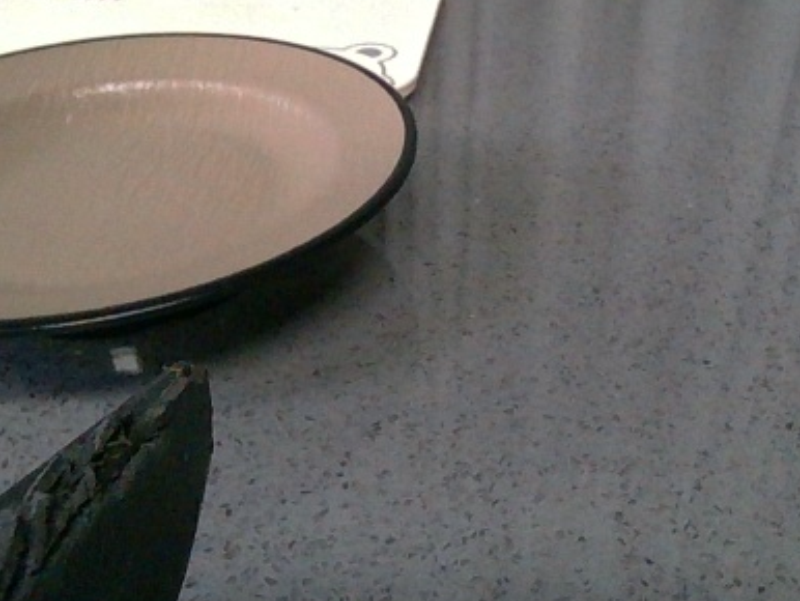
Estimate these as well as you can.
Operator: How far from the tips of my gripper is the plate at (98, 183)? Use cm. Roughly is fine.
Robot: 28 centimetres
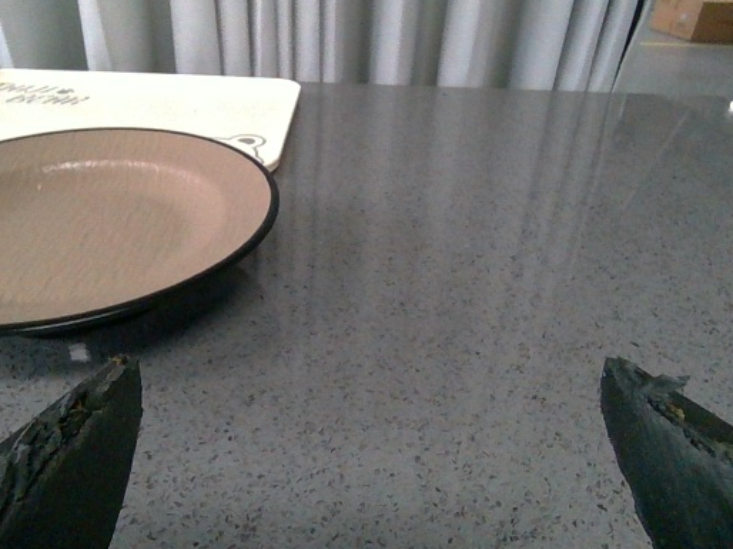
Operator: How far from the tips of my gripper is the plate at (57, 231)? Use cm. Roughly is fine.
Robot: 28 centimetres
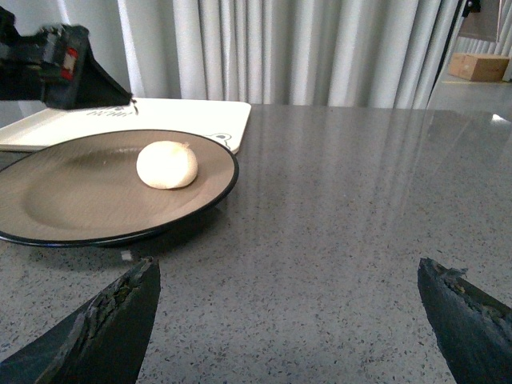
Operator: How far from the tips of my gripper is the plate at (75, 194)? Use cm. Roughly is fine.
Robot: 28 centimetres
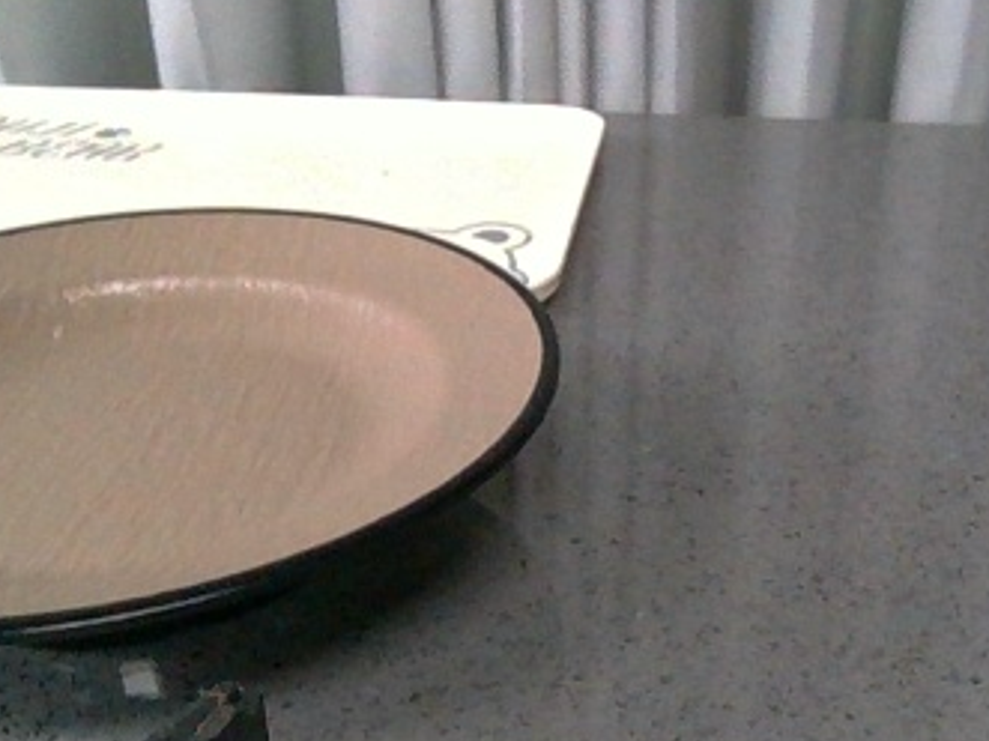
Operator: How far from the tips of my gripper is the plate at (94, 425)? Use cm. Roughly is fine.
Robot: 28 centimetres
